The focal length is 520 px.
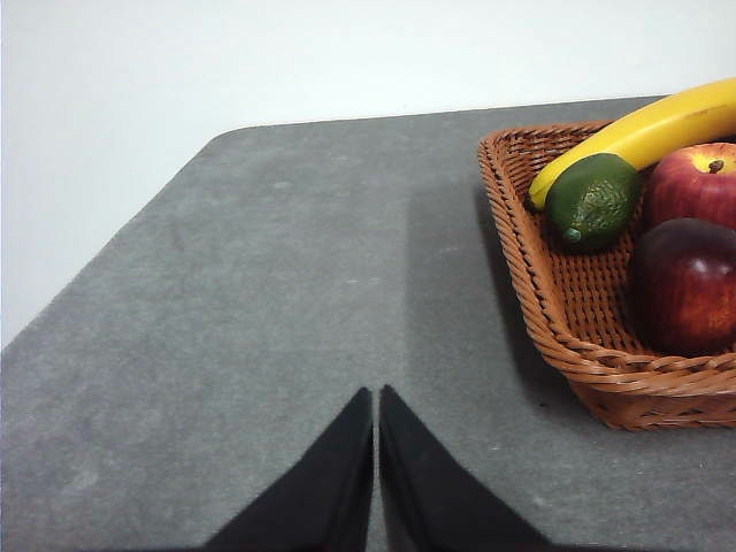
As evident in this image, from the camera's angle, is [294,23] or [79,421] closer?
[79,421]

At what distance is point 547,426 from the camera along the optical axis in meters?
0.26

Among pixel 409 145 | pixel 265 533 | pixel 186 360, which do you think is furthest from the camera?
pixel 409 145

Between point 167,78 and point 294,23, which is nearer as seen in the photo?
point 294,23

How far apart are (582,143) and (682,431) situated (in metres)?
0.24

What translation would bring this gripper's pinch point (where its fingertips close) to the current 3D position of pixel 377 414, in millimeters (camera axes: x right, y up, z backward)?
(-1, -41, -145)

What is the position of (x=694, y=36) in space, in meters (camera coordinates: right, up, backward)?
(0.388, 0.294, -0.639)

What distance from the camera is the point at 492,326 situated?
0.32 meters

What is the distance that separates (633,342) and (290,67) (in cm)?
55.4

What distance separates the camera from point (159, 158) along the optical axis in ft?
2.44

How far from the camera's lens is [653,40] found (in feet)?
2.11

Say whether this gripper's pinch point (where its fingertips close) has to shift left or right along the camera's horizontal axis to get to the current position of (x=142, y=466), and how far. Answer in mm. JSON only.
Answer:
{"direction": "left", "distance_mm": 116}

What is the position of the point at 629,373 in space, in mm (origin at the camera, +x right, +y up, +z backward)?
(97, -37, -201)

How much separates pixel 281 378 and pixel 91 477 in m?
0.10

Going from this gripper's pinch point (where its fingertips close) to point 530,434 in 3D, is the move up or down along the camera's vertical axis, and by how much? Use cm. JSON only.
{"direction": "down", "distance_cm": 4.6}

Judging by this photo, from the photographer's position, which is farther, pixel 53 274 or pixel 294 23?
pixel 53 274

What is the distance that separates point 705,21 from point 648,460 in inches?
24.38

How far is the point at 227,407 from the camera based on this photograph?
0.934 feet

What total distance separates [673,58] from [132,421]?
2.349 feet

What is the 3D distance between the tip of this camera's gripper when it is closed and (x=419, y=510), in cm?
4.9

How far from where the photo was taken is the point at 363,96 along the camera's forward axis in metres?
0.69

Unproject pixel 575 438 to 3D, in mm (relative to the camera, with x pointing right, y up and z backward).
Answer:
(94, -77, -248)

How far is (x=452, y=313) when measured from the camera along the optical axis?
335 mm

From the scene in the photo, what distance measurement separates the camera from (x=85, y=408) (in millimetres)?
293

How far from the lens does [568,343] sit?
0.697 ft

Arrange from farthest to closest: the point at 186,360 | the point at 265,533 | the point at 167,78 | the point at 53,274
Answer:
the point at 53,274
the point at 167,78
the point at 186,360
the point at 265,533

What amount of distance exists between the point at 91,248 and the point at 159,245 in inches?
17.99
